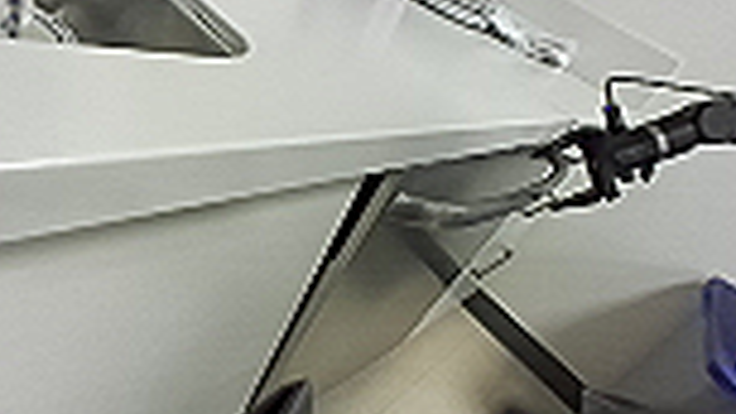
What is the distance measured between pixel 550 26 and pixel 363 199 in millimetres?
1120

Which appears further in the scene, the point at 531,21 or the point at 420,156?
the point at 531,21

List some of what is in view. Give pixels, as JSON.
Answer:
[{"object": "brushed steel dishwasher door", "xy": [377, 286]}]

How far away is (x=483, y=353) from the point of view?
1.518m

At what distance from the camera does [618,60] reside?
1.196 m

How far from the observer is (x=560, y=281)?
1.408m

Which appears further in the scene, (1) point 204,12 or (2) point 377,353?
(2) point 377,353

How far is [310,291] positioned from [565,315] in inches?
45.55

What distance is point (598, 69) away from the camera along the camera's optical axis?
4.026 ft

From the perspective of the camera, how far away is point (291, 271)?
45.6cm

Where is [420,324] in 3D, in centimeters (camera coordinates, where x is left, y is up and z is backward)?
(-15.7, -35.1, -129.3)

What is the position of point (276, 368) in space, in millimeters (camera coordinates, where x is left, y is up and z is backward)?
(131, -232, -626)

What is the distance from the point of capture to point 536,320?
1.484 m

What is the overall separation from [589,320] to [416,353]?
21.98 inches

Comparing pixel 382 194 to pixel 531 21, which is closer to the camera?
pixel 382 194

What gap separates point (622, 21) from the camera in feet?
3.856

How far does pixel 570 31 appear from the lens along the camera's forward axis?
49.44 inches

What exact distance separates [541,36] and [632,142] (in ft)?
2.205
